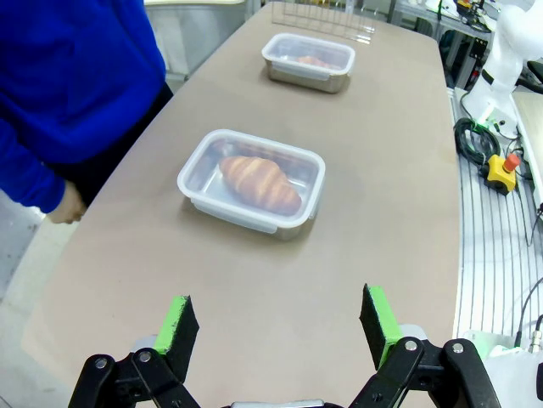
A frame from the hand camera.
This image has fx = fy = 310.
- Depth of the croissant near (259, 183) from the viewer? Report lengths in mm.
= 436
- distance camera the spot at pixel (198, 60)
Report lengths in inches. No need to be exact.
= 86
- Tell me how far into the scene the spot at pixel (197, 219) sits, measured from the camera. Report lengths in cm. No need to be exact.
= 45
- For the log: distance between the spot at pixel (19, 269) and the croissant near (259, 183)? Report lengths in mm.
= 1706
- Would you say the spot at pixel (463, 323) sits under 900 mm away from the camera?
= Yes
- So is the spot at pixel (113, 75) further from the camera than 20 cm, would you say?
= Yes
